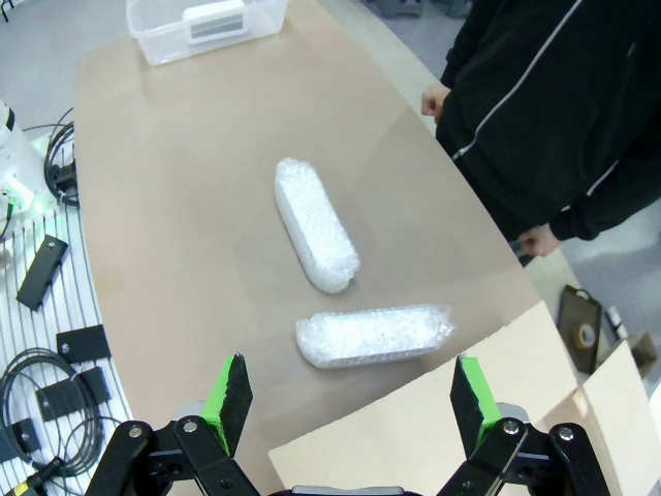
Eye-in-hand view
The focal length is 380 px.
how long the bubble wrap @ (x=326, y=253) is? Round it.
Looks like 7 inches.
